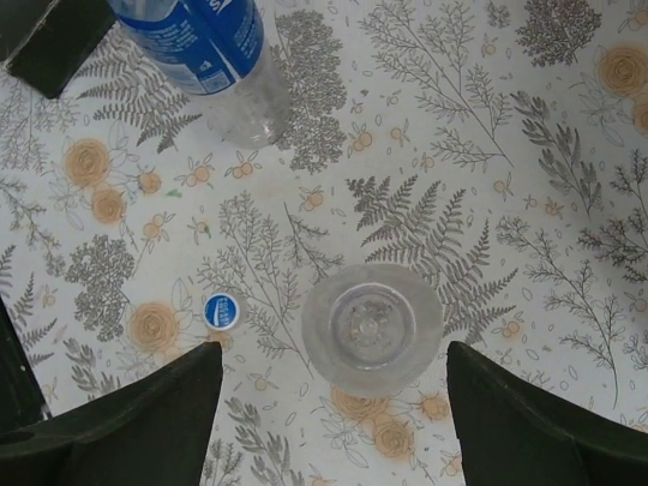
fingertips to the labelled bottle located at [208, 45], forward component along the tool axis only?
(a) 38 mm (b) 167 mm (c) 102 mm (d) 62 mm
b
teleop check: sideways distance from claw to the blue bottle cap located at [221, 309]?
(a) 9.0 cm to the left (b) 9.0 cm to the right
a
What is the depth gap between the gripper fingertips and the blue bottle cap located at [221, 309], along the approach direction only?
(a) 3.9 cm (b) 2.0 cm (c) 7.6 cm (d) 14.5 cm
d
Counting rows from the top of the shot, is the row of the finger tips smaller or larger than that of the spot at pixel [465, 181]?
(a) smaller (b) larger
b
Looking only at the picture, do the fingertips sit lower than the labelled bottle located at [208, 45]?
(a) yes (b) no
a
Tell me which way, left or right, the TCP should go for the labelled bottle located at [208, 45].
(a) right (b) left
b
